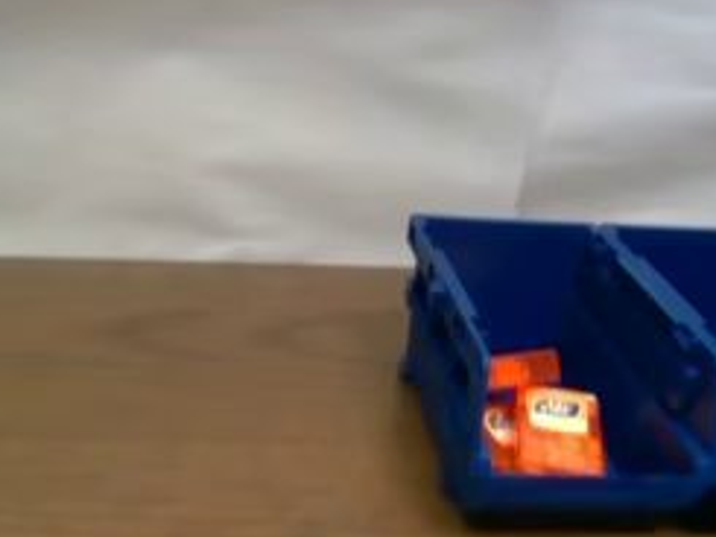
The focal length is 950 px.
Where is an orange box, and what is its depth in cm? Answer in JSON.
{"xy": [556, 412], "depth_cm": 41.5}
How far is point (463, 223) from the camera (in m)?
0.483
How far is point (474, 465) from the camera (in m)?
0.381
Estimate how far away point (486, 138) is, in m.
0.582
